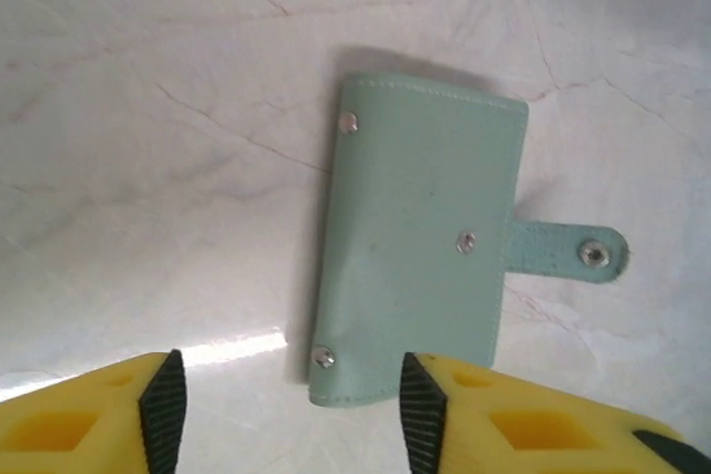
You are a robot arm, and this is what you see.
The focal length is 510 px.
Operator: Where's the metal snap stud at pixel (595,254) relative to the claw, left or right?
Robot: right
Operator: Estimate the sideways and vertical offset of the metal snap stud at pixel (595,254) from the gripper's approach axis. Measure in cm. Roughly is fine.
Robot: right by 11 cm, down by 3 cm
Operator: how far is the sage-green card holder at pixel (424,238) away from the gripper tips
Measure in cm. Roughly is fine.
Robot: 9 cm
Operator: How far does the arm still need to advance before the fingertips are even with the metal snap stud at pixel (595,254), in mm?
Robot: 86 mm
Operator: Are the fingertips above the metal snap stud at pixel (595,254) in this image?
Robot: no
